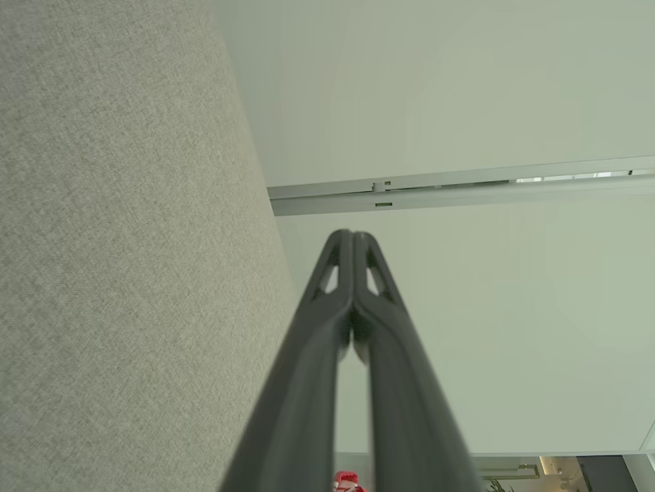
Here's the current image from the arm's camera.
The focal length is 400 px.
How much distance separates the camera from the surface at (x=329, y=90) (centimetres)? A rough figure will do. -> Roughly 65 centimetres from the viewpoint.
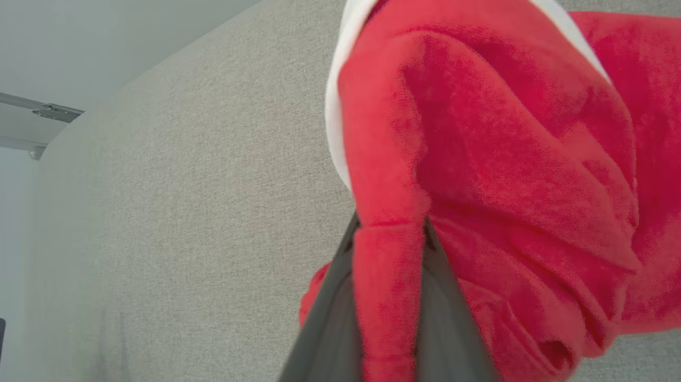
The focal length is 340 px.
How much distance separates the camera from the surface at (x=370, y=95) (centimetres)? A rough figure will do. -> Roughly 8 centimetres from the viewpoint.
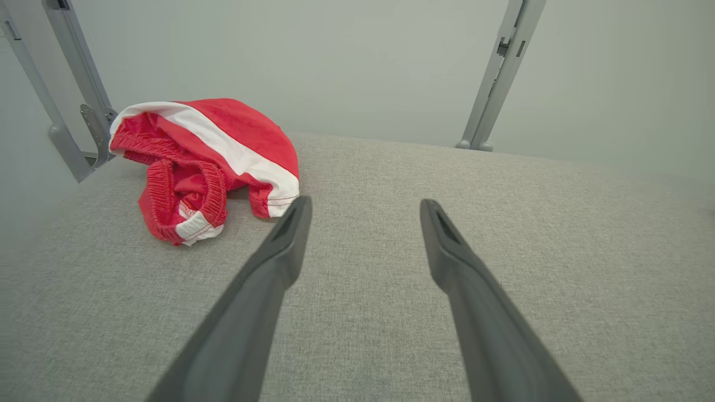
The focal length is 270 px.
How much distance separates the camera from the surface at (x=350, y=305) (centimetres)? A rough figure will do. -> Roughly 20 centimetres from the viewpoint.
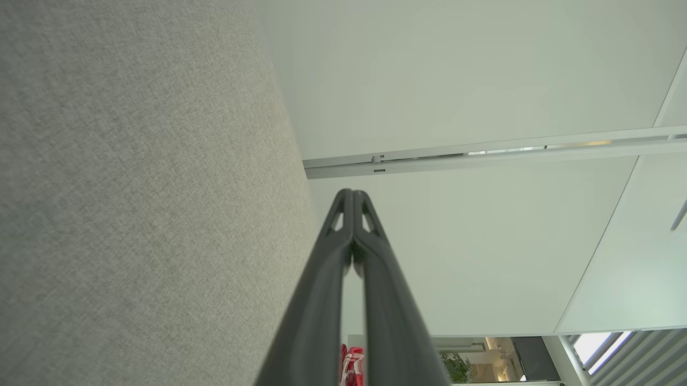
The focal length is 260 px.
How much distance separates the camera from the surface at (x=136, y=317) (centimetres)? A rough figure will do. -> Roughly 13 centimetres from the viewpoint.
